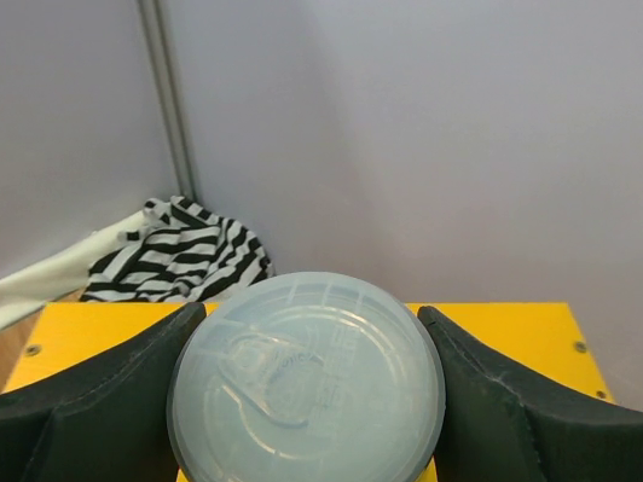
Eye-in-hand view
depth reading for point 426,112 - 42.8 centimetres
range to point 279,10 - 50.3 centimetres
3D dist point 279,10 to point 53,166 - 41.3 centimetres
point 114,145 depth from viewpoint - 73.9 centimetres
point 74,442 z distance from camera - 7.1 centimetres
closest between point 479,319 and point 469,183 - point 479,319
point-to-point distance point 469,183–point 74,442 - 40.5 centimetres
